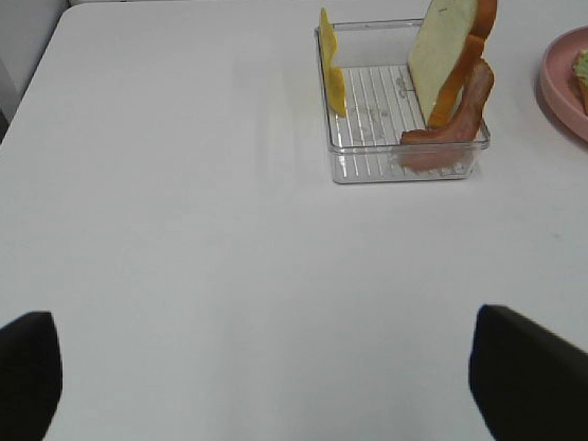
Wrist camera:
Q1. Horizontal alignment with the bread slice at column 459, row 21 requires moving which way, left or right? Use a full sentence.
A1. To center on the bread slice at column 459, row 21, the arm must translate right.

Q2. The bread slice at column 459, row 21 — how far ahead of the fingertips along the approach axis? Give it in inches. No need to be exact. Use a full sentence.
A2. Along where the gripper points, the separation between its tips and the bread slice at column 459, row 21 is 15 in.

